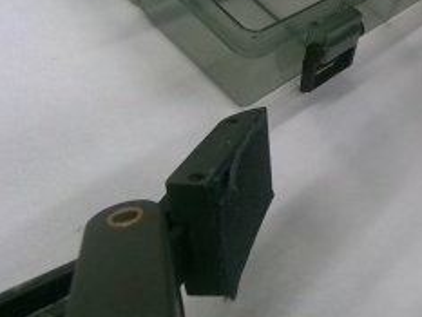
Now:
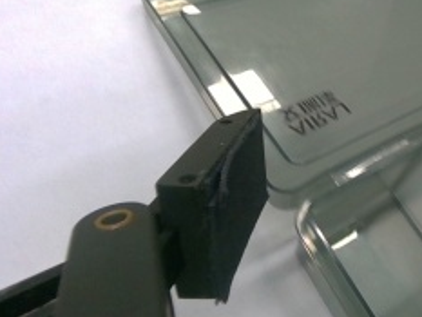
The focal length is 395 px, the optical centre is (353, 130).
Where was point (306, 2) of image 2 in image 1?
out of view
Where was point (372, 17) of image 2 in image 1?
out of view
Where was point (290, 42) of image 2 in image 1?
out of view
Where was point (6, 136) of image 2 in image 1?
out of view
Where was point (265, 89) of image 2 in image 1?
out of view
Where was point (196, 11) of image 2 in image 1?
out of view
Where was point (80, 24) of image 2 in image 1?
out of view
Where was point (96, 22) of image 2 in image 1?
out of view
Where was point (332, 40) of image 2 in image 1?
out of view
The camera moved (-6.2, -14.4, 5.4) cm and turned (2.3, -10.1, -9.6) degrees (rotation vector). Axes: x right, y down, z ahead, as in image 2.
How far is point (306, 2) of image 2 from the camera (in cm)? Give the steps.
Same point in image 1: out of view, so can't triangulate
Estimated depth ≈ 21.8 cm
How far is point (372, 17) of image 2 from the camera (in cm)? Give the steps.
Same point in image 1: out of view, so can't triangulate
Estimated depth ≈ 22.4 cm
